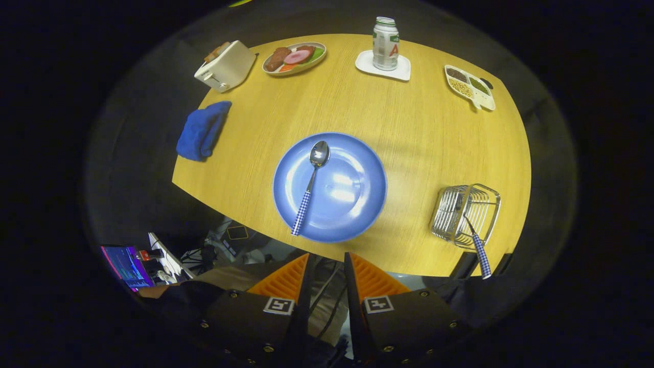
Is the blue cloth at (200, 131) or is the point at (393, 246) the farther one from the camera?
the blue cloth at (200, 131)
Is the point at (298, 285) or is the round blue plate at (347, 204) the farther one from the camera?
the round blue plate at (347, 204)
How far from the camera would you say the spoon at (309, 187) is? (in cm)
30.2 cm
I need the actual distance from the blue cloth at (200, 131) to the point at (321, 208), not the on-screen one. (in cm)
40.5 cm
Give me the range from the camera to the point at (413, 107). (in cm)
28.8 cm
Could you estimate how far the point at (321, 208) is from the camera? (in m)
0.302 m
